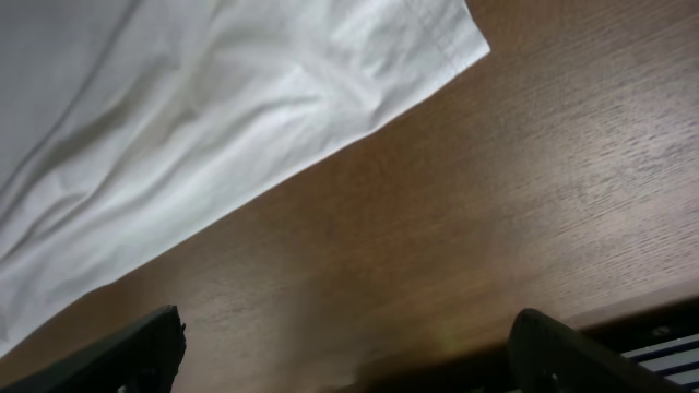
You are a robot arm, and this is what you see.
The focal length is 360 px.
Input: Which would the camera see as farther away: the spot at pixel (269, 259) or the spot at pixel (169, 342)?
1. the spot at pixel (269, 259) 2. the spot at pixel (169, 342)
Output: 1
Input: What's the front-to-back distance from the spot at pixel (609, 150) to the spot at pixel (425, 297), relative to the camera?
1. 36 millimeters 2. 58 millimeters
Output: 2
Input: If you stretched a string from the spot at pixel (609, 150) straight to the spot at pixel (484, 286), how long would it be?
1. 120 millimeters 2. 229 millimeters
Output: 1
